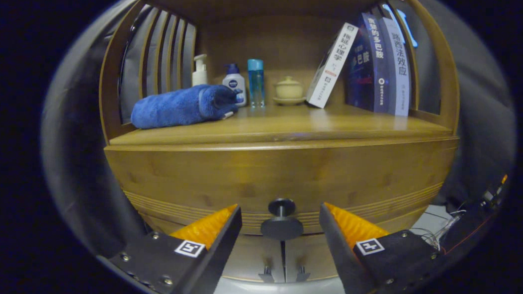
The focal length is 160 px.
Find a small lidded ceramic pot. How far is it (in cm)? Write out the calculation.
Position in the image: (289, 90)
Edges: (274, 91), (303, 91)
Apparent span = 303 - 274 = 29 px
Actual span ≈ 6.9 cm
Depth = focal length × actual span / apparent span = 160 × 6.9 / 29 = 38.1 cm
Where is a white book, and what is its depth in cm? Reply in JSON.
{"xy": [332, 65], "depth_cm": 28.3}
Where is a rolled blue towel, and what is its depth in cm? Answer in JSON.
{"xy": [182, 106], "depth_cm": 18.5}
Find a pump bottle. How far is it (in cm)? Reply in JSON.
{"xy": [200, 70], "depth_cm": 35.3}
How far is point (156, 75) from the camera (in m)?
0.237
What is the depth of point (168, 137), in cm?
14.7
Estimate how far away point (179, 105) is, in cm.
18.3
